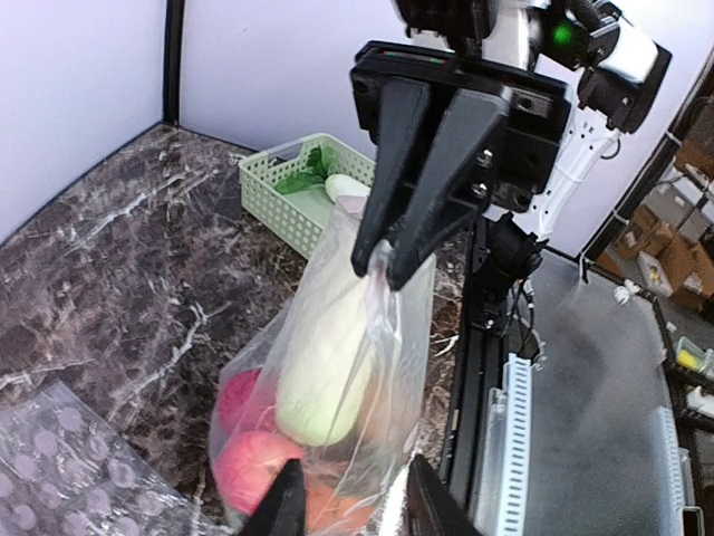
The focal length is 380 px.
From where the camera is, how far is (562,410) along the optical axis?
48.3 cm

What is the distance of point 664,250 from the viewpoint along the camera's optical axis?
2.454 meters

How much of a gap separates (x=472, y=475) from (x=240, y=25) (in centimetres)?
85.1

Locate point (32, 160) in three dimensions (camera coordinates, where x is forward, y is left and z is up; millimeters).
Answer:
(463, 517, 180)

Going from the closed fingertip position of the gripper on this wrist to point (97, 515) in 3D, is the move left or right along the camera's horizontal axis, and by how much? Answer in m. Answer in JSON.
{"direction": "left", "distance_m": 0.247}

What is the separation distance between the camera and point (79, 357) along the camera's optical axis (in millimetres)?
372

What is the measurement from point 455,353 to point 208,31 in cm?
77.2

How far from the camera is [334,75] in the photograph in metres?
0.664

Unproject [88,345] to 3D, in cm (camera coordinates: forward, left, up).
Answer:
(38.6, 31.5, -9.2)

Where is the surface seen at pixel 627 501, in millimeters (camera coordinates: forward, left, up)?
(387, -416, -344)

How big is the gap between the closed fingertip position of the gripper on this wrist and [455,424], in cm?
39.6

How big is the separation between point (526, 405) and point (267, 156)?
21.60 inches

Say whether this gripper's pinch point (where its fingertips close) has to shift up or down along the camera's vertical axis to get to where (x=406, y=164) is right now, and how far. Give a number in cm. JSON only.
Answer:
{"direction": "up", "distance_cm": 9.4}

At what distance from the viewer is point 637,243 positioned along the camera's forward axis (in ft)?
7.939

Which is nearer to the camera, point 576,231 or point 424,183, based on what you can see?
point 424,183

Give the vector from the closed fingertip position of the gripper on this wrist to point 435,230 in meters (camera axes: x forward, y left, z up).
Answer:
(0.060, -0.033, 0.070)

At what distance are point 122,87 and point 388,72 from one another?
2.325ft

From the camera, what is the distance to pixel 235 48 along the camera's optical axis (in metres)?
0.671

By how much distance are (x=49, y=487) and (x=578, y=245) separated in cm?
97.8

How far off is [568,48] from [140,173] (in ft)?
2.224

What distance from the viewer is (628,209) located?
0.629 meters

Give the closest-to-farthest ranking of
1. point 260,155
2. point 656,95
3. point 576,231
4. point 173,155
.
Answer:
point 656,95 → point 260,155 → point 173,155 → point 576,231

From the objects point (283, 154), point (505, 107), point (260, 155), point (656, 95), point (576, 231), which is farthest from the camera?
point (576, 231)

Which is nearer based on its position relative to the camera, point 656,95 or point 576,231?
point 656,95

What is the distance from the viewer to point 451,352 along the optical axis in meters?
0.515

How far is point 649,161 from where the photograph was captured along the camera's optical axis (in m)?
0.559

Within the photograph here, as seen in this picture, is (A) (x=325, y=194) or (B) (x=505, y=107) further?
(A) (x=325, y=194)
